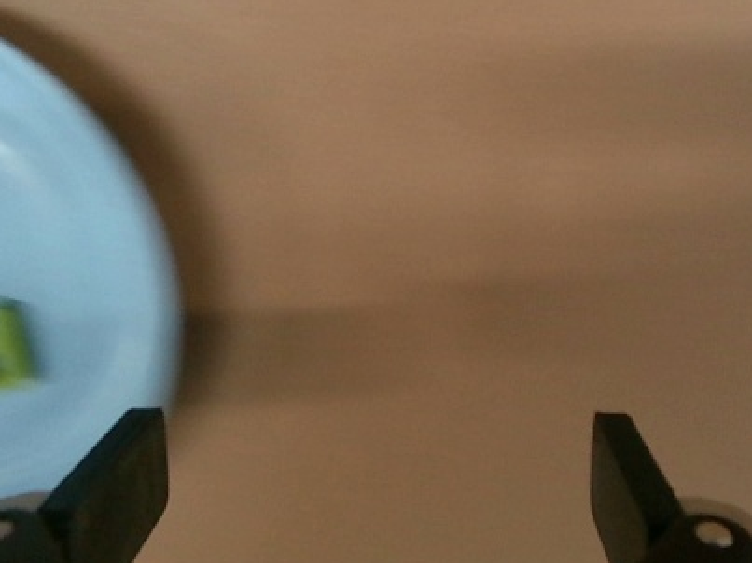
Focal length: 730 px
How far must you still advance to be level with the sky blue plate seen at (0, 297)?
91 millimeters

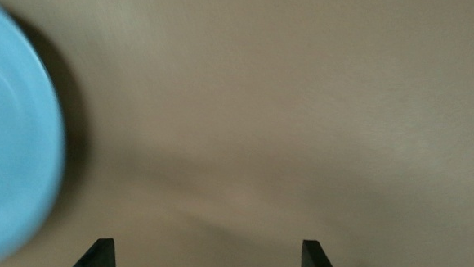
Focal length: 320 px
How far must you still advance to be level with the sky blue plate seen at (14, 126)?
65 millimeters

